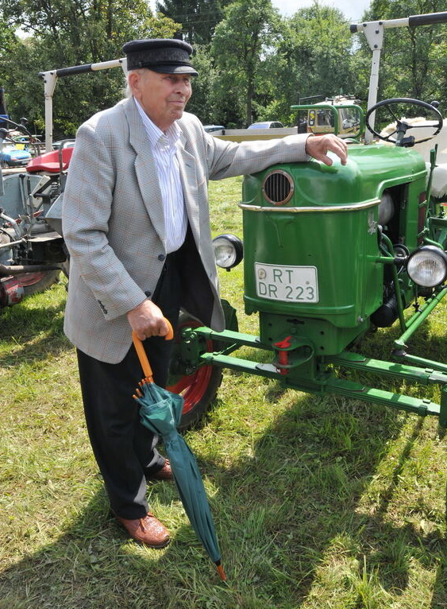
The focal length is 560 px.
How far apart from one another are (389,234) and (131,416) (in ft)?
5.82

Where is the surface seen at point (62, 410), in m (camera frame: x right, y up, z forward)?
(-0.99, -0.65, 3.41)

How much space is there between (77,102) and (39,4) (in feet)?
15.7

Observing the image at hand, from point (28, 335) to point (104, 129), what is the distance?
3.21 m

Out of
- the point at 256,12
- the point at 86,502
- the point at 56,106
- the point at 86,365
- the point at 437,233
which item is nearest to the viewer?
the point at 86,365

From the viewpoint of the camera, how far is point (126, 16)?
2617cm

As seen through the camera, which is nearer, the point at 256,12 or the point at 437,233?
the point at 437,233

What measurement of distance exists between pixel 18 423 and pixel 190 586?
166 centimetres

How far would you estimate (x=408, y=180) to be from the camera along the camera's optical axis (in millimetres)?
2891

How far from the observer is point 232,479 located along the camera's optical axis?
8.78 feet

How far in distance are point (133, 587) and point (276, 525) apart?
2.09 ft

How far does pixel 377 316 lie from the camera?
2794mm

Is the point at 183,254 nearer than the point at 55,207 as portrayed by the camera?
Yes

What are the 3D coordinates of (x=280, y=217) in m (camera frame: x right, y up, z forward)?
(0.24, 0.36, 2.31)

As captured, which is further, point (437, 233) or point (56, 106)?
point (56, 106)

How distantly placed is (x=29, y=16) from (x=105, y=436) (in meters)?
28.8

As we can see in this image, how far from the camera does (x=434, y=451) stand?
2.81m

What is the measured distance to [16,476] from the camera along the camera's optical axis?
2.77m

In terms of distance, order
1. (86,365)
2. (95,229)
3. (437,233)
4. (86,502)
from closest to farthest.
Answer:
(95,229)
(86,365)
(86,502)
(437,233)

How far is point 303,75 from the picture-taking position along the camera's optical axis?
3415 centimetres

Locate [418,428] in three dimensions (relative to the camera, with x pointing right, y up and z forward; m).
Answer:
(1.06, -0.67, 3.02)

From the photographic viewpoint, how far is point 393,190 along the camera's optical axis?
2.98 m

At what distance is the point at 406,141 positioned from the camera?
3280 mm
